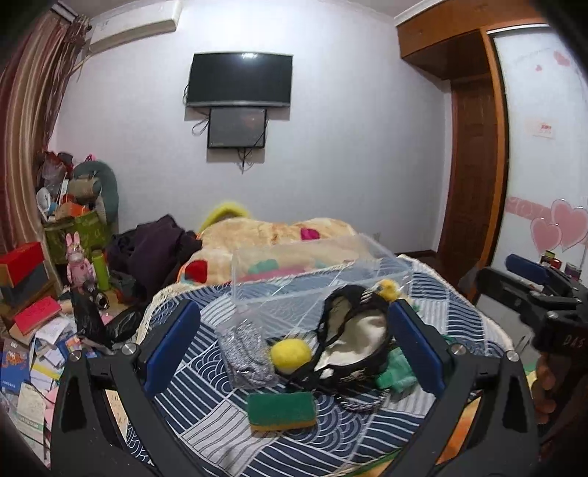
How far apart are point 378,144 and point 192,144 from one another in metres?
1.49

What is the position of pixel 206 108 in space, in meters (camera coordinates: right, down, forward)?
(-0.623, -0.913, 1.320)

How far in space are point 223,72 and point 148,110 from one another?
613mm

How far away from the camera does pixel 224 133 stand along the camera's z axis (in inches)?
53.07

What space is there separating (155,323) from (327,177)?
5.280 feet

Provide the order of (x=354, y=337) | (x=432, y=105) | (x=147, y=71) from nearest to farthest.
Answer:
(x=354, y=337)
(x=147, y=71)
(x=432, y=105)

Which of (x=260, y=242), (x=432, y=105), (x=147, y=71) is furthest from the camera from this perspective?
(x=432, y=105)

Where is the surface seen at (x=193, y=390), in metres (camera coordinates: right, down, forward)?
(-0.117, 0.177, 0.196)

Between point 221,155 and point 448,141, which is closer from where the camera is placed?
point 221,155

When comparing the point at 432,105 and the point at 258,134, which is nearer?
the point at 258,134

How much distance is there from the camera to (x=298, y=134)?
1547mm

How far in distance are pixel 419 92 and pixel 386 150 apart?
80.9 centimetres

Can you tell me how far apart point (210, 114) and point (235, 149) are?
1.039 ft

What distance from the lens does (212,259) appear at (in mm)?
708

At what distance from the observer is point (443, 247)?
2102 mm

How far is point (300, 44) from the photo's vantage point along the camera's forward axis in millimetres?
1293

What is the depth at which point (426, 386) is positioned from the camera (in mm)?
63

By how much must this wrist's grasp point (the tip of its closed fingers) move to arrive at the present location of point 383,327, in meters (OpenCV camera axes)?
(0.092, 0.059, 0.078)

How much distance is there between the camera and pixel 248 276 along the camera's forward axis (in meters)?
0.42

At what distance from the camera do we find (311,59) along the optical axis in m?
1.36

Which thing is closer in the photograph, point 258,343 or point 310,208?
point 258,343

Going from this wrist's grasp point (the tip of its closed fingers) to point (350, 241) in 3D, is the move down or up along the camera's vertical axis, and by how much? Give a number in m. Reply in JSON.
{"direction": "up", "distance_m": 0.027}

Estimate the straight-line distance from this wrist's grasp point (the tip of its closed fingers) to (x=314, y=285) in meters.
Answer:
0.28

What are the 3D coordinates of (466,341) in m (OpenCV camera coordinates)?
(0.253, 0.154, 0.234)

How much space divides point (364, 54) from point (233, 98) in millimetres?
1230

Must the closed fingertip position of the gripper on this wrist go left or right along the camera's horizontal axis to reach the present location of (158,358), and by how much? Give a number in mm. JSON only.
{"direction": "left", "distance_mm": 51}

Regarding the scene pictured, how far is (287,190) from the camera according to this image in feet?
5.47
